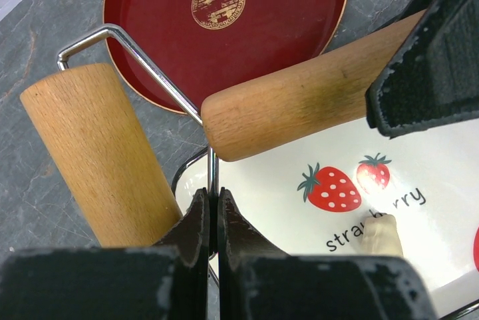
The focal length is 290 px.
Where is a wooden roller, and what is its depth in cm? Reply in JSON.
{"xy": [76, 105], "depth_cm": 10.8}
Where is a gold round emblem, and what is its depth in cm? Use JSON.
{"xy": [215, 13], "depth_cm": 36.1}
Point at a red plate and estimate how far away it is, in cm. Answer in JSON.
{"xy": [217, 43], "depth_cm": 35.7}
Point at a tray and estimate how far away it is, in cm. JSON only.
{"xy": [435, 190], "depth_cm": 28.4}
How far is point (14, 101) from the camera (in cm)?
43.8
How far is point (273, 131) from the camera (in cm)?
10.5
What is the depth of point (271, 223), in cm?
32.1
